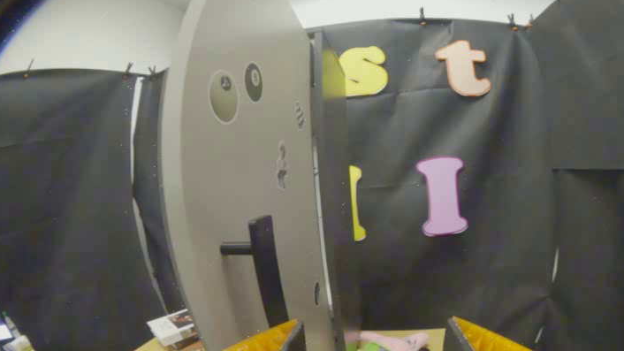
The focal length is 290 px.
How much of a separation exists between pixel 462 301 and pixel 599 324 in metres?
0.557

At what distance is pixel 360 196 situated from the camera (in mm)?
1021

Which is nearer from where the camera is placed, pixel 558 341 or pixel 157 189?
pixel 558 341

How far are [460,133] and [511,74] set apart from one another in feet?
1.203

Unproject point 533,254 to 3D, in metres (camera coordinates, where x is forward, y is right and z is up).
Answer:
(0.800, 0.807, -0.308)

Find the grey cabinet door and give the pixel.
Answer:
[239, 182]

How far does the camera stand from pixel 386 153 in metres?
1.000

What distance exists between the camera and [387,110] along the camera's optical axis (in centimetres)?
101.4

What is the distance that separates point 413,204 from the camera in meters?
0.964

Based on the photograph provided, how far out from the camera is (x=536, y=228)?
80.1 cm

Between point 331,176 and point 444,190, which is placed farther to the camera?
point 444,190

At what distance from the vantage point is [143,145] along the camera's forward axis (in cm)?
130.8

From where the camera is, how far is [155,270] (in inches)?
48.66

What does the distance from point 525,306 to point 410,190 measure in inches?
28.52

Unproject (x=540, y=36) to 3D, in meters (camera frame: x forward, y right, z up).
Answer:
(0.741, 0.813, 0.691)

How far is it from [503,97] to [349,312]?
0.978 metres

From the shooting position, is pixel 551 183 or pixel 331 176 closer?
pixel 331 176

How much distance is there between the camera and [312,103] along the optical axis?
0.509 metres
